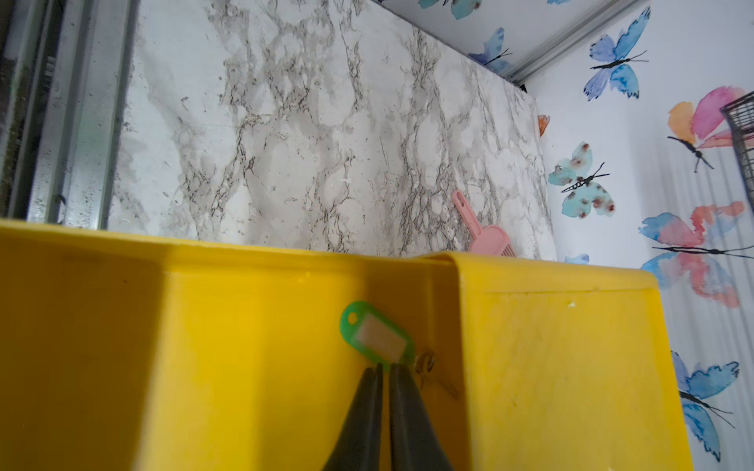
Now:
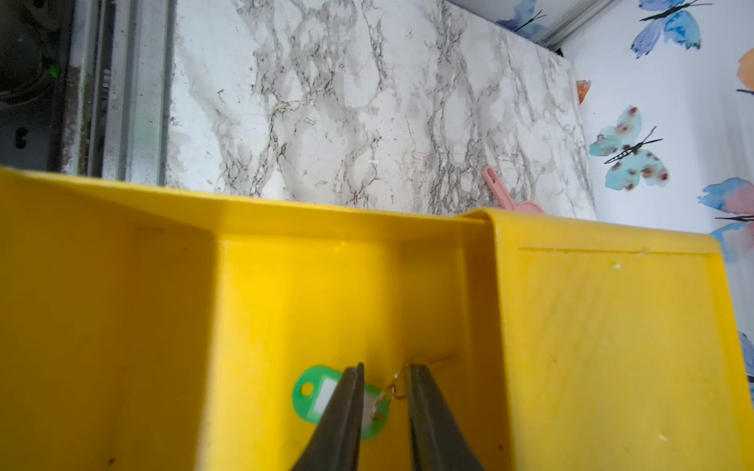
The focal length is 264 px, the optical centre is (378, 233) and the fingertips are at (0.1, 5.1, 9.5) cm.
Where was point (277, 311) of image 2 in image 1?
[233, 348]
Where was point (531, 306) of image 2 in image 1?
[495, 351]
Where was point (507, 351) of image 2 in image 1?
[470, 399]
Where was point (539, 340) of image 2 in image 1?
[501, 384]
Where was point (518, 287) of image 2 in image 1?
[484, 333]
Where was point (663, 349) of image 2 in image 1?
[611, 384]
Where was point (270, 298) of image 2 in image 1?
[226, 335]
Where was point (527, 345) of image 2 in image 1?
[490, 391]
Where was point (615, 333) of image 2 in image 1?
[570, 372]
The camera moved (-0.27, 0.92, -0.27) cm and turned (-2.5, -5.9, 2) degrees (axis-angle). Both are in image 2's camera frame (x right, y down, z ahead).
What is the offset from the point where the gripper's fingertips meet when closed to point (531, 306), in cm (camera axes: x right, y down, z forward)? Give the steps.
Same point in image 1: (495, 351)
Lens distortion: small, but non-square pixels can throw off triangulation
Depth by eye ≈ 9.3 cm
Right of the camera ≈ 5.4 cm
Down from the camera ≈ 2.4 cm
From the fingertips = (right, down, depth) − fingertips = (5.4, 2.4, 9.3) − (0.1, 5.1, 9.5) = (5.3, -2.7, -0.2) cm
Between the fingers? no
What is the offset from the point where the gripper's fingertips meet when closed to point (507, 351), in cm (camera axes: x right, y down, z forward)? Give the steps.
Same point in image 1: (470, 399)
Lens distortion: small, but non-square pixels can throw off triangulation
Depth by eye ≈ 8.6 cm
Right of the camera ≈ 4.2 cm
Down from the camera ≈ 3.6 cm
From the fingertips = (right, down, depth) − fingertips = (4.2, 3.6, 8.6) − (0.1, 5.1, 9.5) = (4.1, -1.5, -0.9) cm
Between the fingers? maybe
